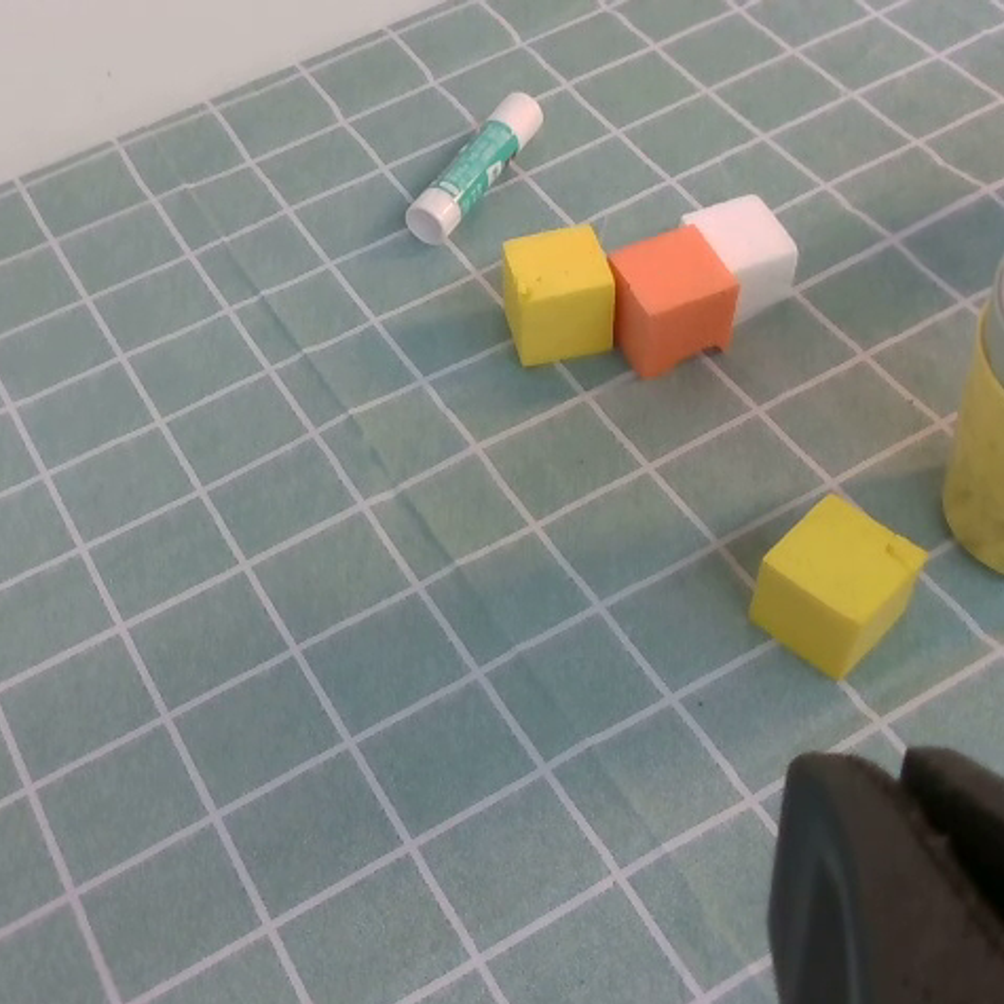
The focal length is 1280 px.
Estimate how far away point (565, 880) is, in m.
0.375
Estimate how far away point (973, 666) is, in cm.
40.2
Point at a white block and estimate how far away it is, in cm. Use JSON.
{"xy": [740, 227], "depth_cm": 48.1}
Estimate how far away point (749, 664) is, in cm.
41.0
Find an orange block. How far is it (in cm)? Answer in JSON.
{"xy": [675, 290], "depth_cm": 45.7}
